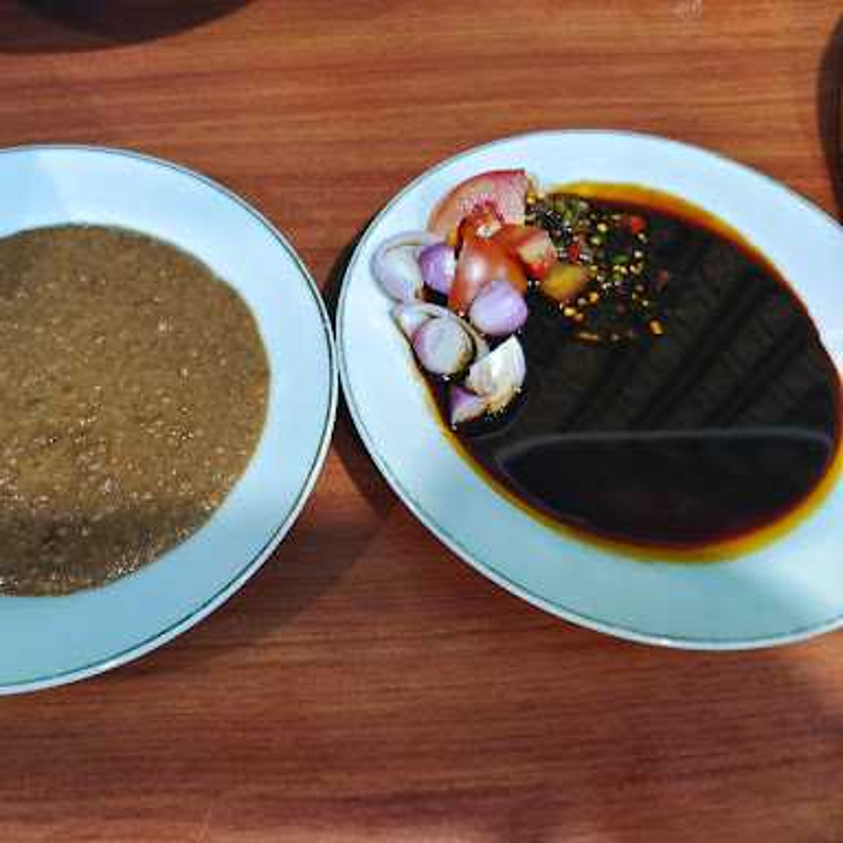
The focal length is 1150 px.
What depth would a depth sensor at the camera report for the sliced red tomato located at (484, 198)? Round it. Write numbers in words.
=> forty-two centimetres
Measure the sliced red tomato located at (484, 198) for me, longest side. Round it. Write numbers in words.
=> four centimetres
Tell me if the sliced shallot located at (402, 264) is wider than 3.2 centimetres.
=> no
